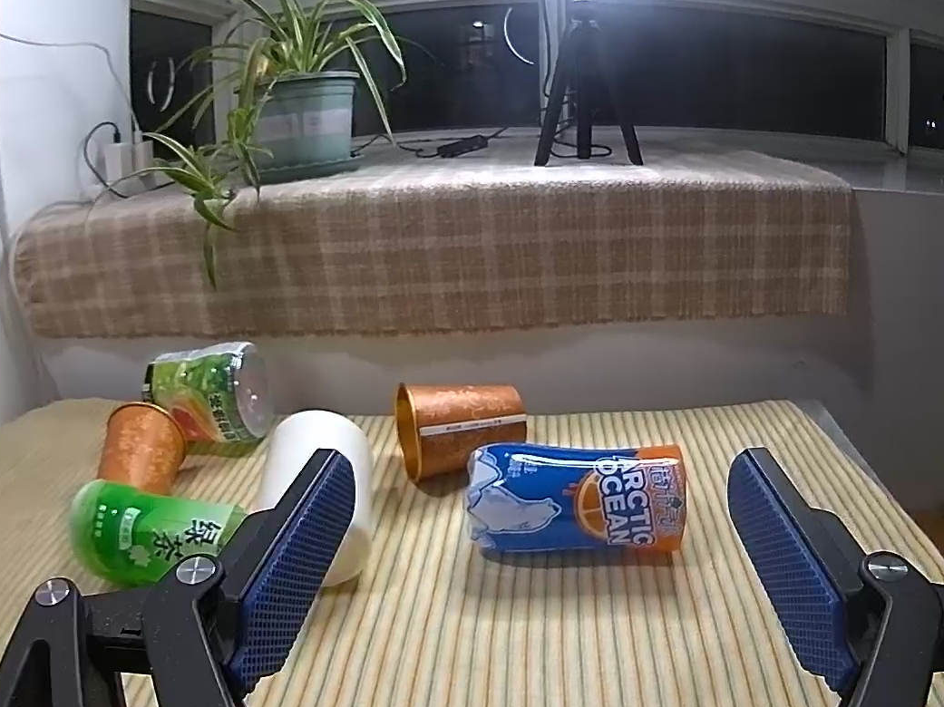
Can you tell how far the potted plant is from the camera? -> 51.6 cm
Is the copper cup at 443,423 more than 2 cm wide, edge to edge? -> yes
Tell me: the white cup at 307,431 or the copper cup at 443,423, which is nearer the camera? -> the white cup
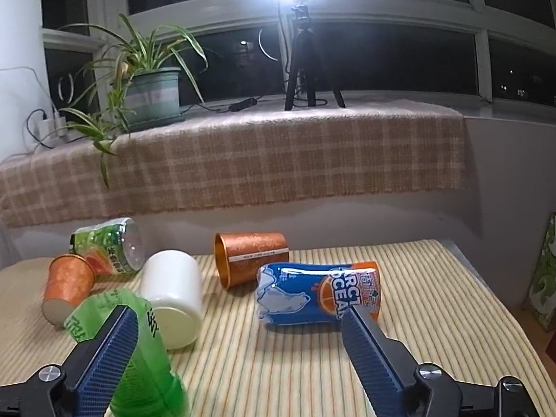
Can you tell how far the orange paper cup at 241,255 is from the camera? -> 37.4 cm
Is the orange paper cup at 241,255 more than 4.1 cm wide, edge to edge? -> yes
